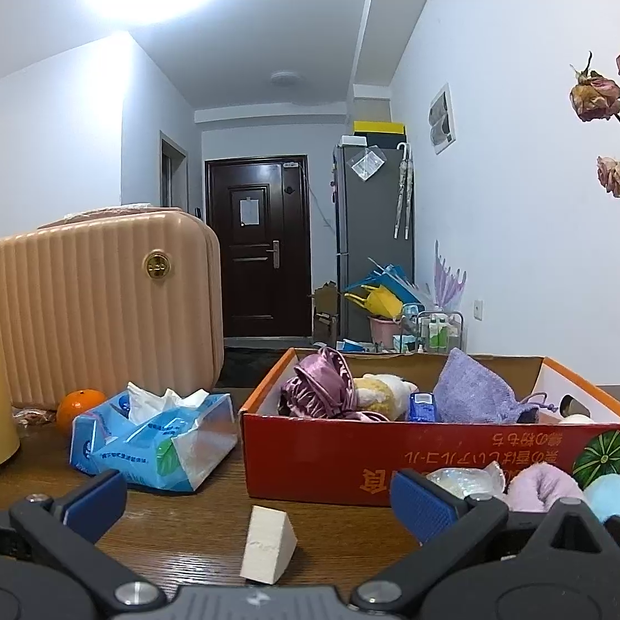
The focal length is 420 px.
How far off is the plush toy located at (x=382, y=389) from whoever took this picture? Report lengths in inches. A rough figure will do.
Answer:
Estimated at 15 inches.
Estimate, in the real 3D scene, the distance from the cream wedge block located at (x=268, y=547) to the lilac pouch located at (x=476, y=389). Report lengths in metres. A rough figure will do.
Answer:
The distance is about 0.24 metres.
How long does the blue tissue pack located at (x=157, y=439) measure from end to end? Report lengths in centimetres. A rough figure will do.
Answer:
15 centimetres.
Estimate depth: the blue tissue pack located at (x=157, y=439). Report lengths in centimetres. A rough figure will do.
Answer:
Approximately 33 centimetres.
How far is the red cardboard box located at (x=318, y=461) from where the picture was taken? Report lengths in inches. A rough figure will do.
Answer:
The depth is 11 inches.
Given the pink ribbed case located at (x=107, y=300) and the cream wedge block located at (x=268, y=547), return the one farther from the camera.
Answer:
The pink ribbed case is the farther one.
